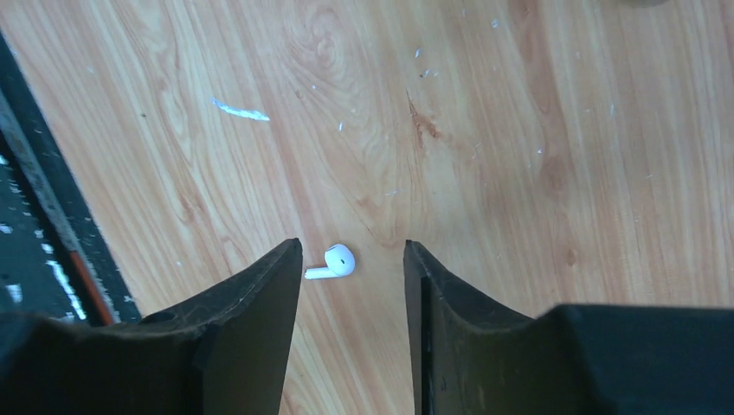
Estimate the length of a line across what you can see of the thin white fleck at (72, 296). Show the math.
Actual size ≈ 4.3 cm
Endpoints: (51, 260), (86, 318)
Size in pixels = √((86 − 51)² + (318 − 260)²) = 68 px
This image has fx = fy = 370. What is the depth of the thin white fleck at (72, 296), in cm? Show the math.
Depth = focal length × actual size / size in pixels = 370 × 4.3 / 68 = 23.4 cm
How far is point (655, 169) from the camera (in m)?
0.195
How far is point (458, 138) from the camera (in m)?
0.198
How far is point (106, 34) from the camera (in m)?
0.199
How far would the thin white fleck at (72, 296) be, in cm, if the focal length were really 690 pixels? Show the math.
Depth = focal length × actual size / size in pixels = 690 × 4.3 / 68 = 43.6 cm
